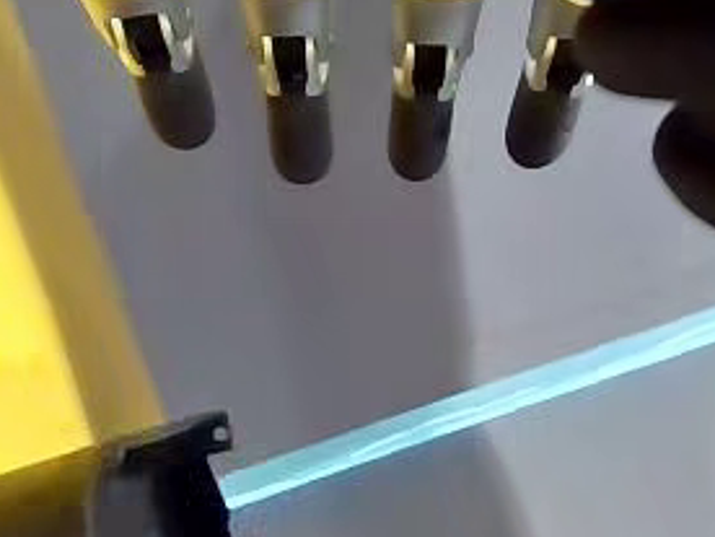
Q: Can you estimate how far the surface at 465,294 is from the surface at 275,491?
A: 28.6 cm
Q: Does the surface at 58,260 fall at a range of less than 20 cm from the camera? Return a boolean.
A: false
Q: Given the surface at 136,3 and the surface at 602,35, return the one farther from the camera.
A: the surface at 136,3
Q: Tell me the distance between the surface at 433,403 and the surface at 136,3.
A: 75.2 cm
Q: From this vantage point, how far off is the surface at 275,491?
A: 82.4 cm
